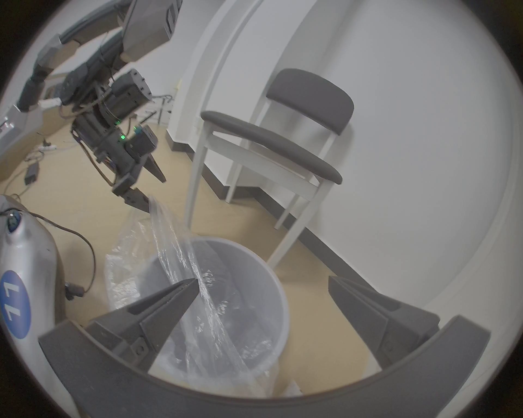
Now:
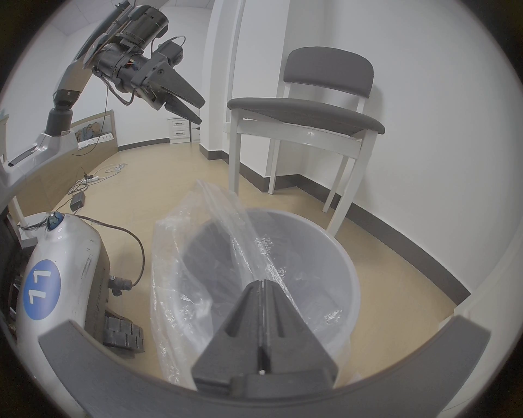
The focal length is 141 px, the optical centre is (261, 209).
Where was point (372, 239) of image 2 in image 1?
[315, 261]
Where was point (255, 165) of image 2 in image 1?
[218, 171]
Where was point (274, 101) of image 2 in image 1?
[246, 128]
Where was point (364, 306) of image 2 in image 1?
[300, 323]
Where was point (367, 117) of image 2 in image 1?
[328, 167]
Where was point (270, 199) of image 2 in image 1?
[226, 208]
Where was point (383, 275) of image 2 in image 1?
[321, 295]
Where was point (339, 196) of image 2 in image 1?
[292, 217]
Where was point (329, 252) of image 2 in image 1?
[267, 285]
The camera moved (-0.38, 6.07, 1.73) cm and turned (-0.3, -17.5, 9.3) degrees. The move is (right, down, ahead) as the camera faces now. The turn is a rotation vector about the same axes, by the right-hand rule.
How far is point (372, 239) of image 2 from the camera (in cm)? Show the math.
In image 1: (315, 261)
Lens distortion: too large to triangulate
Estimated depth ≈ 56.8 cm
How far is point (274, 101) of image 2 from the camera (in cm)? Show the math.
In image 1: (246, 128)
Lens distortion: too large to triangulate
Estimated depth ≈ 26.2 cm
